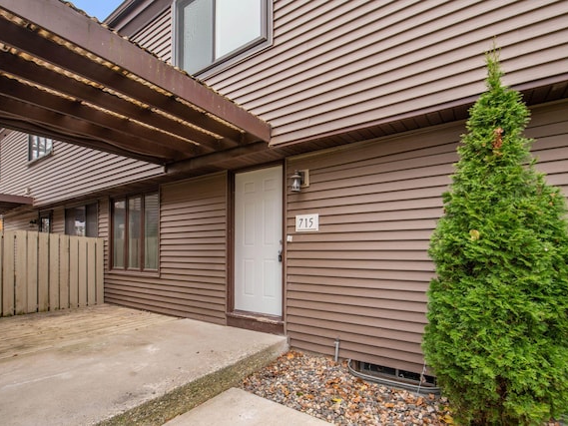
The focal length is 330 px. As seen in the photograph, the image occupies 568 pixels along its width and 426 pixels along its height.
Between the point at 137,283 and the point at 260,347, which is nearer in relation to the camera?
the point at 260,347

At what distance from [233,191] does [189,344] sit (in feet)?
6.93

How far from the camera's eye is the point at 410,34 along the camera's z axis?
9.77 ft

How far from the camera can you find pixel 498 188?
2055mm

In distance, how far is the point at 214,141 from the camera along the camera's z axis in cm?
406

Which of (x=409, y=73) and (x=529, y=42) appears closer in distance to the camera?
(x=529, y=42)

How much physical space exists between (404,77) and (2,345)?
5.12m

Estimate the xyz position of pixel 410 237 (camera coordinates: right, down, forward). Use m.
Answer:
(1.19, 0.23, 3.14)

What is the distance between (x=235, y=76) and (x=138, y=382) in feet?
11.9

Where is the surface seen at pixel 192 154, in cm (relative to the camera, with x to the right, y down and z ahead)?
(-124, -80, 444)

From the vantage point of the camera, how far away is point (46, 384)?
2537 mm

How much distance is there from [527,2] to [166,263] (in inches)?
213

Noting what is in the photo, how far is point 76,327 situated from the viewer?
4494 millimetres

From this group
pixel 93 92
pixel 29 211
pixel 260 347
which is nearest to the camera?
pixel 93 92

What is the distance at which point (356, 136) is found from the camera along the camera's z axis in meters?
3.38

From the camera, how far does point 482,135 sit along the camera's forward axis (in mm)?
2169

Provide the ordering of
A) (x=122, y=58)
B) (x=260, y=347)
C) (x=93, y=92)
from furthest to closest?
1. (x=260, y=347)
2. (x=93, y=92)
3. (x=122, y=58)

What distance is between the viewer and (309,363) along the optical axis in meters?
3.46

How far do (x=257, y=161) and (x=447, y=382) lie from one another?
310cm

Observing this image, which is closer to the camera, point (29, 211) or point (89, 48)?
point (89, 48)

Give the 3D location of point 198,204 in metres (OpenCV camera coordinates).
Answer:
(-1.33, -0.14, 5.09)

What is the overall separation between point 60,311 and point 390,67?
21.1 ft

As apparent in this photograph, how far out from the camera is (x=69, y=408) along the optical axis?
215 cm
